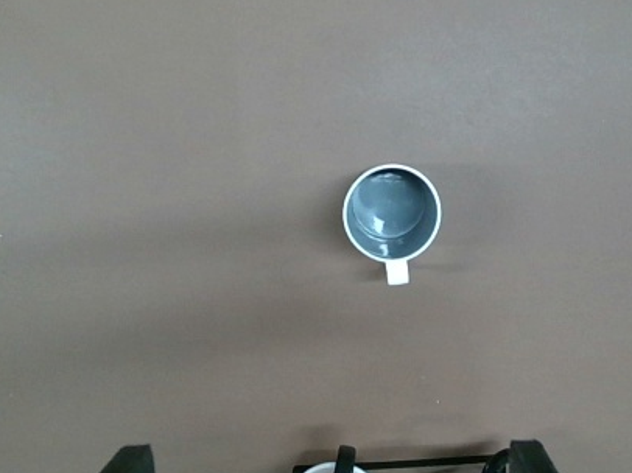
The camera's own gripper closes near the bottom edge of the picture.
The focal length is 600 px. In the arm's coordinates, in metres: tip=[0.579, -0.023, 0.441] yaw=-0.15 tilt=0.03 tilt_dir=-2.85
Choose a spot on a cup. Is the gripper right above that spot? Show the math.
Cup: pixel (391, 215)
Spot straight below the gripper: (368, 241)
Offset right in the picture ≈ 0.022 m
Offset up in the picture ≈ 0.023 m
Picture right, in the arm's axes = (cos(yaw), sin(yaw)) = (cos(-0.15), sin(-0.15)) = (0.989, -0.149)
Picture up, in the arm's axes = (-sin(yaw), cos(yaw)) = (0.149, 0.989)
Move = offset right · picture right + offset up · picture up = 0.022 · (0.989, -0.149) + 0.023 · (0.149, 0.989) = (0.025, 0.019) m
New position = tip + move = (0.579, -0.023) + (0.025, 0.019) = (0.604, -0.004) m
Distance to move = √(0.025² + 0.019²) = 0.031 m
Lined up (within 0.02 m)? 0.031 ≥ 0.02, so no
